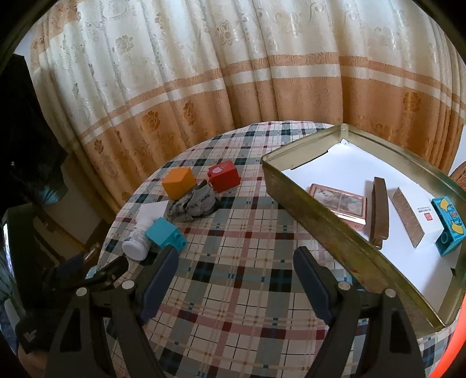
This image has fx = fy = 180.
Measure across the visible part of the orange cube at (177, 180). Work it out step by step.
Actual span ≈ 5.5 cm
Edge pixels: (166, 192), (191, 169)
Span in the image = √((191 - 166)² + (192 - 169)²) = 34 px
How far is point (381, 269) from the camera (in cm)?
9.4
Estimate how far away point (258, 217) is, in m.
0.23
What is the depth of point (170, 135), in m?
0.65
